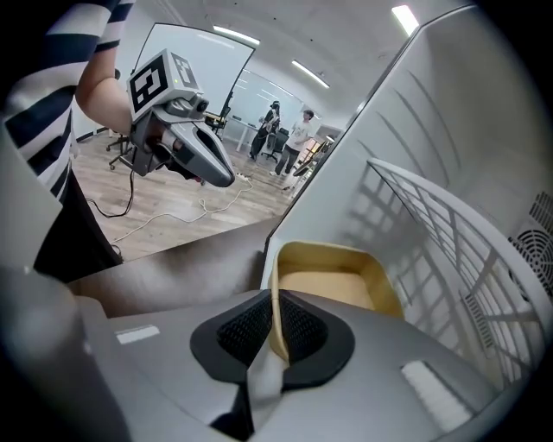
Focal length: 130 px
[request] From the viewpoint of this shot, is the spot at (324, 107) under 200 cm away? (Y/N)
[reply] N
[request] Looking at this photo, what's the depth of the spot at (317, 246)?
[reply] 14.4 cm
[request] How distant is the spot at (324, 107) from the spot at (317, 246)?
[reply] 547.6 cm
[request] Q: distance between the spot at (304, 205) and the spot at (236, 104)?
[reply] 456.7 cm
[request] What's the z-distance of the spot at (304, 205) from the camera?
[reply] 17.1 cm
